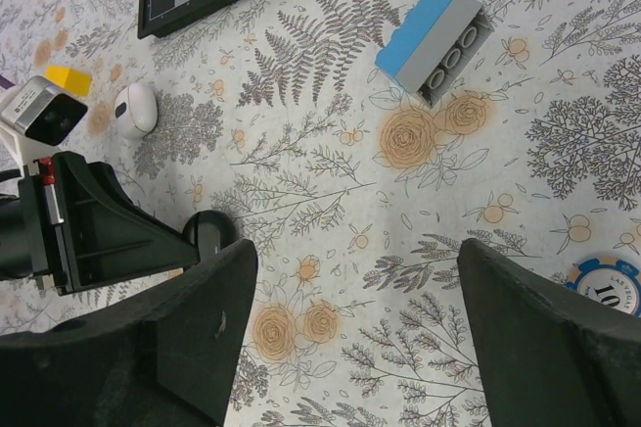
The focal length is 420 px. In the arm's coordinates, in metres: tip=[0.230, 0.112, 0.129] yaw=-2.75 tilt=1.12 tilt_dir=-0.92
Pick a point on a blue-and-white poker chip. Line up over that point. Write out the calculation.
Blue-and-white poker chip: pixel (609, 285)
Where the gripper would land: (455, 260)
Gap right in the picture ~ 0.082 m
Gap up in the picture ~ -0.014 m
Picture right, in the arm's axes = (cos(yaw), sin(yaw)) = (cos(-2.75), sin(-2.75)) = (-0.924, -0.382)
Picture up, in the arm's axes = (-sin(yaw), cos(yaw)) = (0.382, -0.924)
Move = gap right * picture right + gap up * picture up = 0.082 * (-0.924, -0.382) + (-0.014) * (0.382, -0.924) = (-0.081, -0.018) m
Target = tip + move = (0.230, 0.112) + (-0.081, -0.018) = (0.149, 0.094) m
Distance to move = sqrt((-0.081)**2 + (-0.018)**2) = 0.083 m
Lined up before moving (within 0.02 m)? 0.083 >= 0.02, so no
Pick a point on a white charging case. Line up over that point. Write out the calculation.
White charging case: pixel (134, 110)
Where the gripper would land: (455, 260)
Gap right in the picture ~ -0.292 m
Gap up in the picture ~ 0.144 m
Picture right, in the arm's axes = (cos(yaw), sin(yaw)) = (cos(-2.75), sin(-2.75)) = (-0.924, -0.382)
Picture up, in the arm's axes = (-sin(yaw), cos(yaw)) = (0.382, -0.924)
Move = gap right * picture right + gap up * picture up = -0.292 * (-0.924, -0.382) + 0.144 * (0.382, -0.924) = (0.325, -0.022) m
Target = tip + move = (0.230, 0.112) + (0.325, -0.022) = (0.555, 0.090) m
Distance to move = sqrt(0.325**2 + (-0.022)**2) = 0.326 m
Lined up before moving (within 0.02 m)? 0.326 >= 0.02, so no
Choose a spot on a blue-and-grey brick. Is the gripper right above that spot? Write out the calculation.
Blue-and-grey brick: pixel (434, 35)
Where the gripper would land: (455, 260)
Gap right in the picture ~ 0.001 m
Gap up in the picture ~ 0.135 m
Picture right, in the arm's axes = (cos(yaw), sin(yaw)) = (cos(-2.75), sin(-2.75)) = (-0.924, -0.382)
Picture up, in the arm's axes = (-sin(yaw), cos(yaw)) = (0.382, -0.924)
Move = gap right * picture right + gap up * picture up = 0.001 * (-0.924, -0.382) + 0.135 * (0.382, -0.924) = (0.051, -0.125) m
Target = tip + move = (0.230, 0.112) + (0.051, -0.125) = (0.281, -0.013) m
Distance to move = sqrt(0.051**2 + (-0.125)**2) = 0.135 m
Lined up (within 0.02 m)? 0.135 >= 0.02, so no
